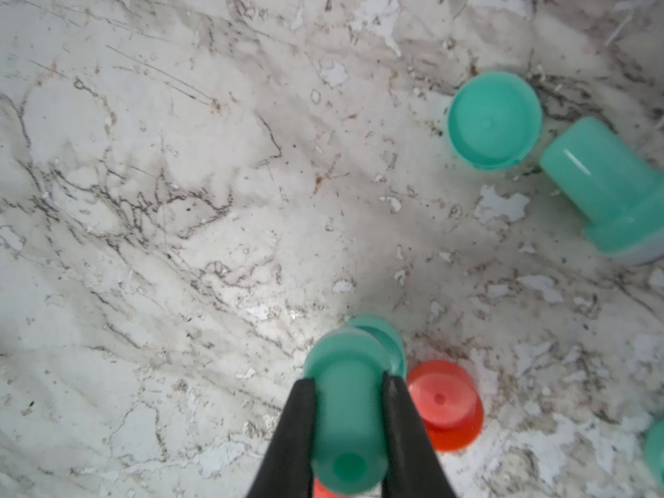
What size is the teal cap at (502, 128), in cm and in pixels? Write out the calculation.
Actual span ≈ 2.7 cm
Edges: (461, 87), (527, 153)
Span in pixels = √((527 − 461)² + (153 − 87)²) = 93 px
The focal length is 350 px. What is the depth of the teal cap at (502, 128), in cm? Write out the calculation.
Distance from the camera = focal length × actual span ÷ span in pixels = 350 × 2.7 ÷ 93 = 10.2 cm
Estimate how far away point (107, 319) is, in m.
0.145
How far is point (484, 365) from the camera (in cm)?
11.9
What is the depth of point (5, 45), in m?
0.139
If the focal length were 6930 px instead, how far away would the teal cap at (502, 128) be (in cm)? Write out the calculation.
Distance from the camera = focal length × actual span ÷ span in pixels = 6930 × 2.7 ÷ 93 = 201.2 cm
